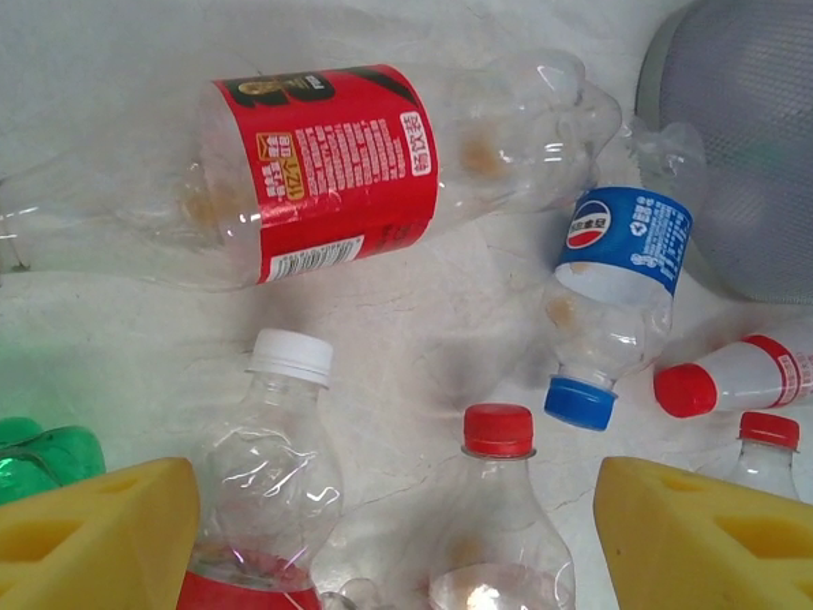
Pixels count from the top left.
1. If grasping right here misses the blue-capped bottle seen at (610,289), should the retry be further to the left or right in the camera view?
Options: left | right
right
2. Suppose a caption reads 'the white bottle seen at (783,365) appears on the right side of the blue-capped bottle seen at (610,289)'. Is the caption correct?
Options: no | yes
yes
